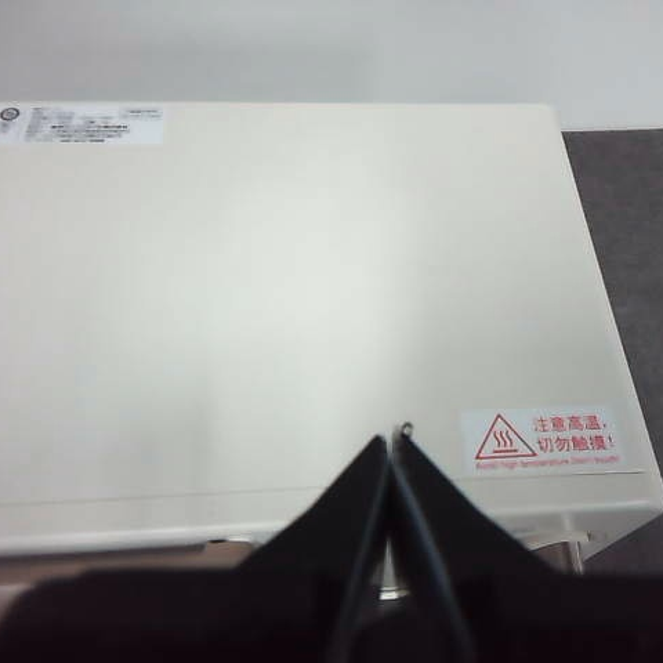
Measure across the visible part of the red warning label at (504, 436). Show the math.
Real size ≈ 1.4 cm
Edges: (503, 417), (506, 457)
Size in the image = √((506 − 503)² + (457 − 417)²) = 40 px
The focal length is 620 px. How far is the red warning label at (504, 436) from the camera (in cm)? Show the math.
Depth = focal length × real size ÷ size in the image = 620 × 1.4 ÷ 40 = 21.7 cm
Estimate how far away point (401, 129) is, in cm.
30.3
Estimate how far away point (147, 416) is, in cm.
21.7
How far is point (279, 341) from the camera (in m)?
0.24
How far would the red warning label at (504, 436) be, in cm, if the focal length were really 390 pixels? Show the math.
Depth = focal length × real size ÷ size in the image = 390 × 1.4 ÷ 40 = 13.7 cm
